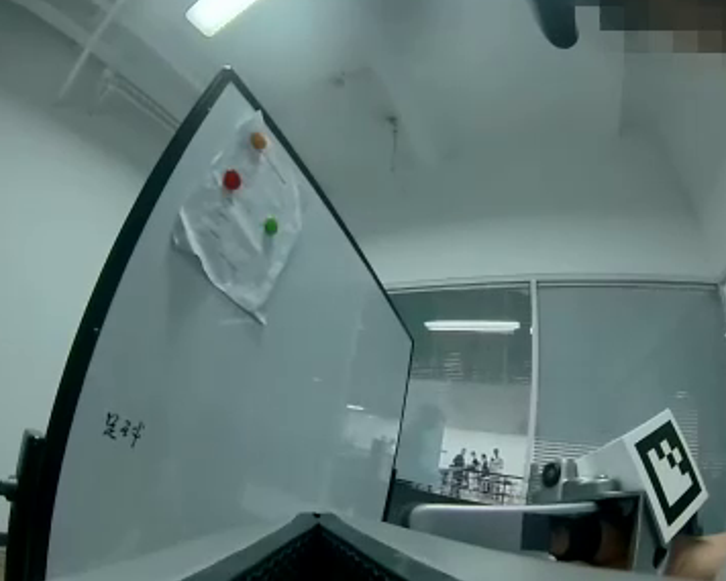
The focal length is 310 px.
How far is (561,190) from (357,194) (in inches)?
67.39

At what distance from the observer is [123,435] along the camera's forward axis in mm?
243

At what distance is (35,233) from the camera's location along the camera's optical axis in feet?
4.129

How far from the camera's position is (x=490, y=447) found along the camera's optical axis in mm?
1581

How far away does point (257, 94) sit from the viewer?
2352 mm

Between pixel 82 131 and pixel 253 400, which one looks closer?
pixel 253 400

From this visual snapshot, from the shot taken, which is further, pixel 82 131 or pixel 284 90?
pixel 284 90

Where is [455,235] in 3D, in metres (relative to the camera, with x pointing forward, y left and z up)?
(2.331, -0.686, 0.417)

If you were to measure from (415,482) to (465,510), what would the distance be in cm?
184.0

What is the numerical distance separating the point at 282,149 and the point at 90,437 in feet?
1.818

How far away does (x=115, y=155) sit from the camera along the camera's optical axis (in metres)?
1.798

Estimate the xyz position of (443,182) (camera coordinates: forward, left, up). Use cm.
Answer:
(261.7, -67.5, 91.1)

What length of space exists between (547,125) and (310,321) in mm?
2677

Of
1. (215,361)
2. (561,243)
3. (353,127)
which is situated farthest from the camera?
(353,127)

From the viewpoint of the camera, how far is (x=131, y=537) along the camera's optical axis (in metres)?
0.215

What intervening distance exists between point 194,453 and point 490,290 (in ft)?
6.649

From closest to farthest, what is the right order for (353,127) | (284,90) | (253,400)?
(253,400)
(284,90)
(353,127)

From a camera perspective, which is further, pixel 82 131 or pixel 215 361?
pixel 82 131

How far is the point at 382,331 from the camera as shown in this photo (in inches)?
39.48

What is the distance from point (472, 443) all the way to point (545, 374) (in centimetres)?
58.9

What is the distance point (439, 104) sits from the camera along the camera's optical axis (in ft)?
7.650

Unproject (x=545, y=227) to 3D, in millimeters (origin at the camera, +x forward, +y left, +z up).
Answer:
(2075, -1256, 472)

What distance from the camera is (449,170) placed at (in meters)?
2.652
